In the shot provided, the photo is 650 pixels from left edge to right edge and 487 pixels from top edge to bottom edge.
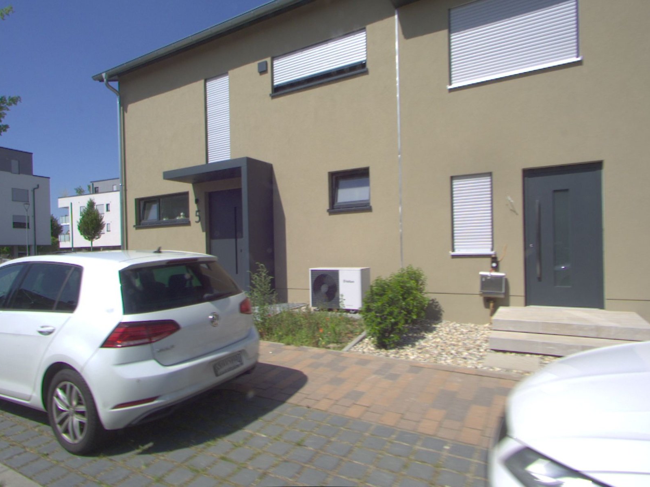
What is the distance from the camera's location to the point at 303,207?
870 centimetres

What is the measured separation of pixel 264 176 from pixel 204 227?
242 cm

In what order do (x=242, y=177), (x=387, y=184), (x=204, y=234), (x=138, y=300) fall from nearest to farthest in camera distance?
1. (x=138, y=300)
2. (x=387, y=184)
3. (x=242, y=177)
4. (x=204, y=234)

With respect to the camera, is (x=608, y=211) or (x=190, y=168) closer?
(x=608, y=211)

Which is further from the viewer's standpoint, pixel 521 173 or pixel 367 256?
pixel 367 256

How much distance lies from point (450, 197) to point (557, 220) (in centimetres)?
169

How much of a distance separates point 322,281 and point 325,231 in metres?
1.18

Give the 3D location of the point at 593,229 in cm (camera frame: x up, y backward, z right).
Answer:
(20, -630, 412)

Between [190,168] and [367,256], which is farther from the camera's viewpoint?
[190,168]

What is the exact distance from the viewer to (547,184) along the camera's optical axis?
21.7 feet

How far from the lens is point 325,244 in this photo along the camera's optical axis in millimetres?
8411

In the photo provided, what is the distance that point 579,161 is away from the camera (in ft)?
20.7

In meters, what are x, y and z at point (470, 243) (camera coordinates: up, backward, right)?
(-0.01, -7.12, 2.55)

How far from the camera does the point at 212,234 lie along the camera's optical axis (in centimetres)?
1012

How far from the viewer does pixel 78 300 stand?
9.39ft

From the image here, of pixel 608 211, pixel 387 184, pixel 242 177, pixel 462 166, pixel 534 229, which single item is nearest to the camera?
pixel 608 211

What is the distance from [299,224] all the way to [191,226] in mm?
3305

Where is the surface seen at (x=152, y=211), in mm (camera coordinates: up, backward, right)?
(943, -11990, -5275)

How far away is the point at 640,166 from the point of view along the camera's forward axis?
597cm

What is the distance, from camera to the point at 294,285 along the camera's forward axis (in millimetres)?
8797

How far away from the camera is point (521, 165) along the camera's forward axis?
6.69 meters

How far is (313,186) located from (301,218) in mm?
715

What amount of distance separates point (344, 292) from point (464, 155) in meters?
3.16
